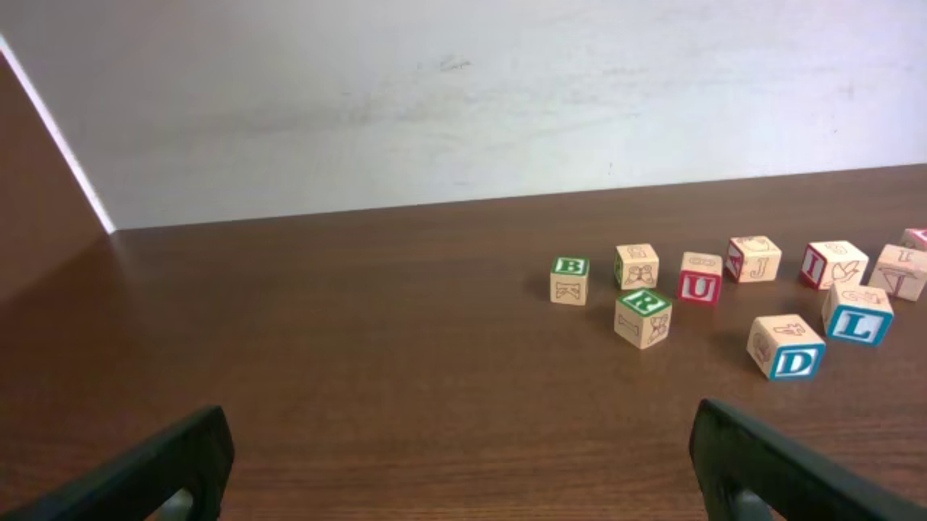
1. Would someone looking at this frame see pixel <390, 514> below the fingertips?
Yes.
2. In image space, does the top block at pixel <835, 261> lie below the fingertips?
No.
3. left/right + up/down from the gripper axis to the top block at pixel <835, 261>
Right 0.296 m and down 0.091 m.
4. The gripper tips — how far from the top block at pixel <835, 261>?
About 0.408 m.
